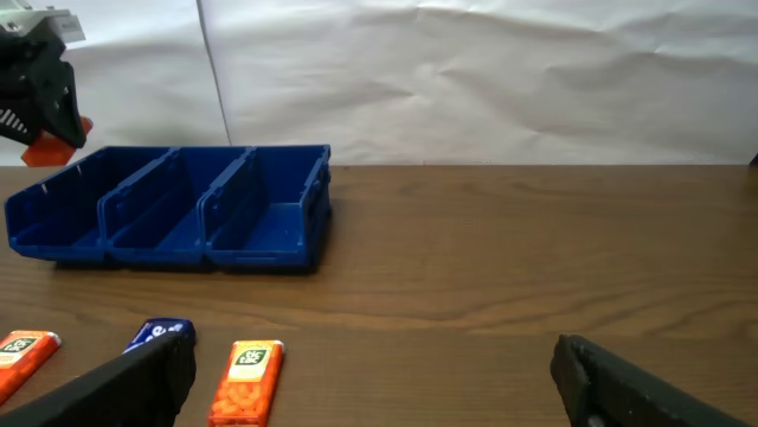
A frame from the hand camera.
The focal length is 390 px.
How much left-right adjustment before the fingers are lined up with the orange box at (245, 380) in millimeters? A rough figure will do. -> Left by 92mm.
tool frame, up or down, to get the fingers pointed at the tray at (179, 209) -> Down.
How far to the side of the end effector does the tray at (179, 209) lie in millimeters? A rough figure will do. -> Left by 247mm.
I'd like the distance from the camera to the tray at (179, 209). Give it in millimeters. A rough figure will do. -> 470mm.
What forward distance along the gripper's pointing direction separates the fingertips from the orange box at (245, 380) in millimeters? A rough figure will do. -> 105mm.
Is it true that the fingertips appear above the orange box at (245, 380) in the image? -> Yes.
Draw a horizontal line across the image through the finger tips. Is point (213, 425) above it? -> No.
